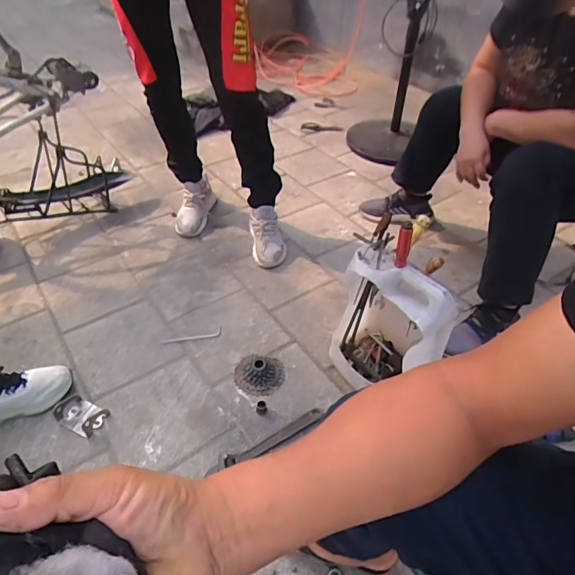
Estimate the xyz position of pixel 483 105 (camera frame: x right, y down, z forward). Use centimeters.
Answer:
(87.9, -81.8, 195.9)

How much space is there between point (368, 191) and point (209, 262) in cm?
121.3

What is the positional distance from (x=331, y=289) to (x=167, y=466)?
71.4 centimetres

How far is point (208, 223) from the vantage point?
1663 millimetres

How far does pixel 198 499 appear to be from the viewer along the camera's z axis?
0.923 ft

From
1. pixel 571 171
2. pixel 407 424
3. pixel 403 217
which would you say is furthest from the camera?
pixel 403 217

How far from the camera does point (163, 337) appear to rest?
1171 mm

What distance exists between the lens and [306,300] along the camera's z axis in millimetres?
1329

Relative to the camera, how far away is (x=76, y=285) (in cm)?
137.3

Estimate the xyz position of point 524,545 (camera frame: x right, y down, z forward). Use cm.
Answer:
(20.8, 22.6, 38.3)

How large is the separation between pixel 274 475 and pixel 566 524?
26.8 cm

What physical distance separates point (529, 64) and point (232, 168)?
4.300ft

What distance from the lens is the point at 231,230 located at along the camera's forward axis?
165.7 cm

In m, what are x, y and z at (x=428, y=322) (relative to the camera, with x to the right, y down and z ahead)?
(0.264, 0.065, 0.817)

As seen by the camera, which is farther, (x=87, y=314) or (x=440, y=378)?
(x=87, y=314)

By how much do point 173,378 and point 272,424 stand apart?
274 mm

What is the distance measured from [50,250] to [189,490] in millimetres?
1480

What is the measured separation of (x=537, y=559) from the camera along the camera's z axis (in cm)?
37.8

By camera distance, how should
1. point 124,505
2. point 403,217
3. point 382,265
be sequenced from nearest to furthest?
point 124,505
point 382,265
point 403,217

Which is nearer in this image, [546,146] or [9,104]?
[546,146]

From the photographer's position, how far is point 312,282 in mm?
1385

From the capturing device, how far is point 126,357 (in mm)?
1110
